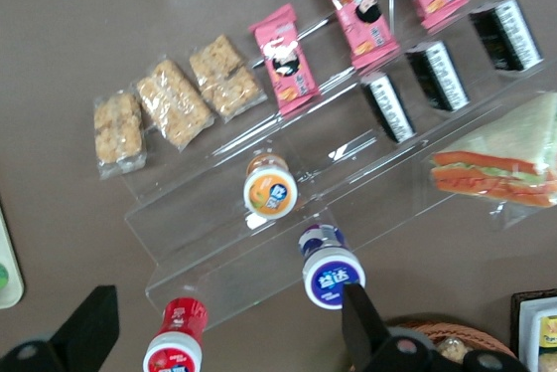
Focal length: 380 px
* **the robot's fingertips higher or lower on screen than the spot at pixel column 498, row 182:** lower
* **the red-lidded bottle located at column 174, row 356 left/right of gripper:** left
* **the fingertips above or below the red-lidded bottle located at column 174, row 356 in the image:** above
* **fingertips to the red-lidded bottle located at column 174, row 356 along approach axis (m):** 0.189
